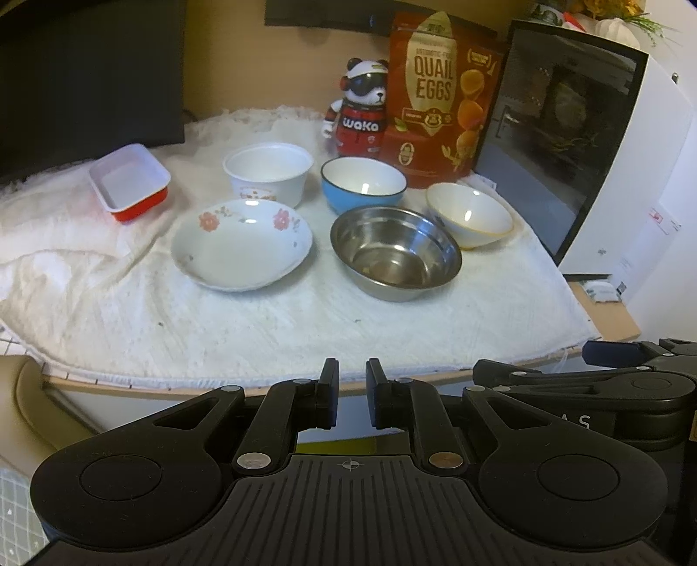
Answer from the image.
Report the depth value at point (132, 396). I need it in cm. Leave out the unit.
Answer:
26.8
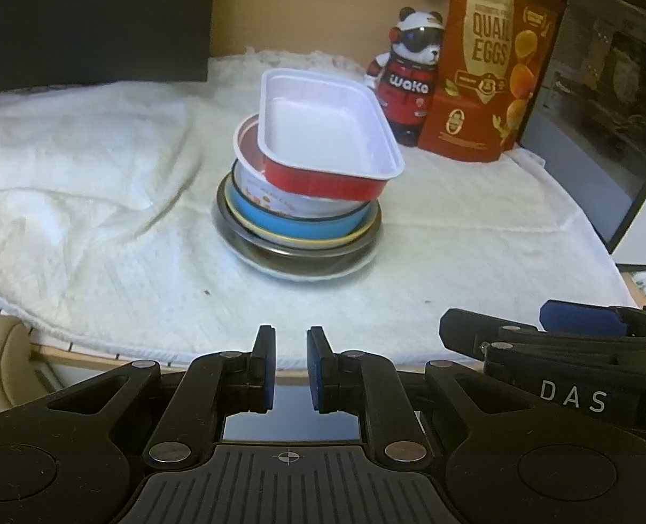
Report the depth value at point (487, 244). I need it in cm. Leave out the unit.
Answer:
52.4
